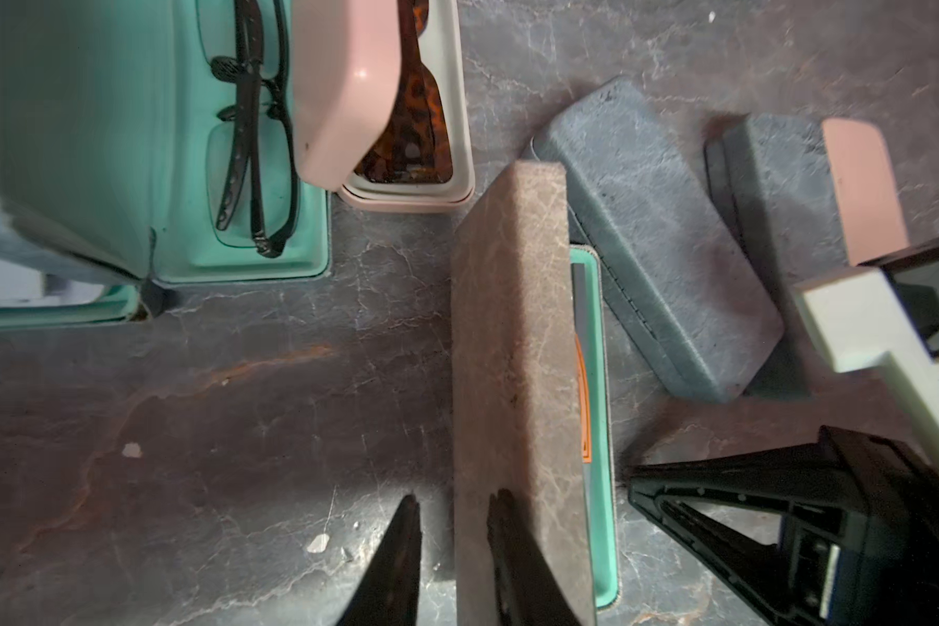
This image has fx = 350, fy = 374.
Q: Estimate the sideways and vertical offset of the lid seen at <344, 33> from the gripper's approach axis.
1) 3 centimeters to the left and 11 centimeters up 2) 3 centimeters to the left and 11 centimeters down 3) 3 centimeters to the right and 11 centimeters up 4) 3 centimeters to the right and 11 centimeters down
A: 1) 3 centimeters to the left and 11 centimeters up
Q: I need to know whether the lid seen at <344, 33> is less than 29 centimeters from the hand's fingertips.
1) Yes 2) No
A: 1) Yes
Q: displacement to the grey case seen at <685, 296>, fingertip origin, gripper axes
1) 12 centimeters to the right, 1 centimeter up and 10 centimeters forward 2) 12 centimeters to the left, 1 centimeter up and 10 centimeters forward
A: 1) 12 centimeters to the right, 1 centimeter up and 10 centimeters forward
